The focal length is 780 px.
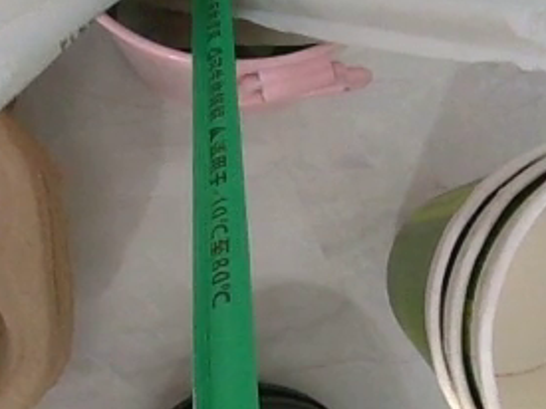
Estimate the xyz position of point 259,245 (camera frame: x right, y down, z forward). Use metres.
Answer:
(-0.006, 0.016, 0.295)

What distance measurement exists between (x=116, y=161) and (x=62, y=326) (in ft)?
0.290

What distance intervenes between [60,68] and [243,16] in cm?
12.0

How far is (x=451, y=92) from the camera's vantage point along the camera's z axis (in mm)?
301

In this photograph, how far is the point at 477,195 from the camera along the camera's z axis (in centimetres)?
19.2

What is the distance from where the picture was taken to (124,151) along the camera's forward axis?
0.291 metres

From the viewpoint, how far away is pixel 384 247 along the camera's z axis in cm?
29.9

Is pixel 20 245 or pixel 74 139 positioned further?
pixel 74 139

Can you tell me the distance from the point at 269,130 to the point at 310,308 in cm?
6.9

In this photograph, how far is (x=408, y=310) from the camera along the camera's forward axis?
0.242m

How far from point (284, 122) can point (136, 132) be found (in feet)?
0.183

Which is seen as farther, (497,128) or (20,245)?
(497,128)

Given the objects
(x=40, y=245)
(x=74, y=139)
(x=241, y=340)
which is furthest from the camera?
(x=74, y=139)

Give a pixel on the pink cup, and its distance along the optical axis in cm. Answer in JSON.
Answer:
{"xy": [255, 72], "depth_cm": 19.1}

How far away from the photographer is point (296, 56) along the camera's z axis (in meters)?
0.186

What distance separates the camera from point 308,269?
0.974ft

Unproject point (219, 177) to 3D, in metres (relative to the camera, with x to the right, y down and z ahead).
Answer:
(-0.009, -0.004, 0.127)

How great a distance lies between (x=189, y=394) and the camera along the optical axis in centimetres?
29.2
